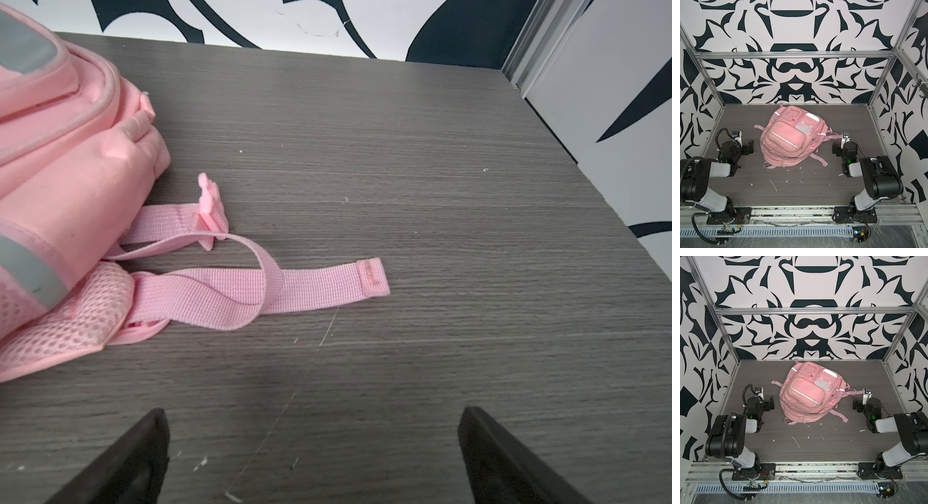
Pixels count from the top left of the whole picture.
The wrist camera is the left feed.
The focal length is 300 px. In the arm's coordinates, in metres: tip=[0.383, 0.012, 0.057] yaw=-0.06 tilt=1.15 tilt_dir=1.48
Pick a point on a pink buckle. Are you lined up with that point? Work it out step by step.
Pink buckle: at (209, 208)
Going straight down, the gripper lands at: (310, 444)
Gap right in the picture ≈ -0.058 m
Gap up in the picture ≈ 0.101 m
Picture right, in the arm's axes = (cos(yaw), sin(yaw)) = (cos(-0.06), sin(-0.06)) = (0.998, -0.060)
Picture up, in the arm's axes = (-sin(yaw), cos(yaw)) = (0.060, 0.998)
Move = gap right × picture right + gap up × picture up = -0.058 × (0.998, -0.060) + 0.101 × (0.060, 0.998) = (-0.052, 0.104) m
New position = tip + move = (0.383, 0.012) + (-0.052, 0.104) = (0.331, 0.116) m
Length of the move = √((-0.052)² + 0.104²) = 0.116 m
Lined up (within 0.02 m)? 0.116 ≥ 0.02, so no
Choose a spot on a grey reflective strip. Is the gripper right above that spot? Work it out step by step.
Grey reflective strip: at (3, 259)
Going straight down, the gripper lands at: (310, 444)
Gap right in the picture ≈ -0.113 m
Gap up in the picture ≈ 0.045 m
Picture right, in the arm's axes = (cos(yaw), sin(yaw)) = (cos(-0.06), sin(-0.06)) = (0.998, -0.060)
Picture up, in the arm's axes = (-sin(yaw), cos(yaw)) = (0.060, 0.998)
Move = gap right × picture right + gap up × picture up = -0.113 × (0.998, -0.060) + 0.045 × (0.060, 0.998) = (-0.110, 0.052) m
New position = tip + move = (0.383, 0.012) + (-0.110, 0.052) = (0.273, 0.064) m
Length of the move = √((-0.110)² + 0.052²) = 0.122 m
Lined up (within 0.02 m)? 0.122 ≥ 0.02, so no
